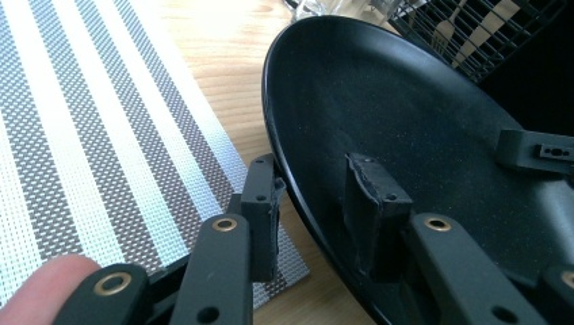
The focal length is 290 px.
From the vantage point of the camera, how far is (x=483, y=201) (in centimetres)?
18.3

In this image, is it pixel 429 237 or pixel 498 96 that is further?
pixel 498 96

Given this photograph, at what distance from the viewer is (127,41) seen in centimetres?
18.1

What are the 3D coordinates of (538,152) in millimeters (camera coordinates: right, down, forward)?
(157, -6, 182)

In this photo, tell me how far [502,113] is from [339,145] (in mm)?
145

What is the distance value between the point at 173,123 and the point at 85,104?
41 mm

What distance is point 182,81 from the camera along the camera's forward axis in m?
0.182

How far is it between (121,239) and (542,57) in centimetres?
46.7

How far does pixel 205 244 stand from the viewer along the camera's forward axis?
6.5cm

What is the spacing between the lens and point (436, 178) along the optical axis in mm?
186

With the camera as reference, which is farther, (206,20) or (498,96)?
(498,96)

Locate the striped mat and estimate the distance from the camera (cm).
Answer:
(88, 136), 13.3 cm

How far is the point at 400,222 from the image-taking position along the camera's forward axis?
75mm

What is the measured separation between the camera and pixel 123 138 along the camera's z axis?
141mm

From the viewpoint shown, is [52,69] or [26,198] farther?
[52,69]

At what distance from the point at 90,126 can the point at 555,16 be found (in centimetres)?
45.5

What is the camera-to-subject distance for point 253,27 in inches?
10.62

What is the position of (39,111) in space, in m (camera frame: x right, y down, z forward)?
(-0.109, -0.022, 0.129)
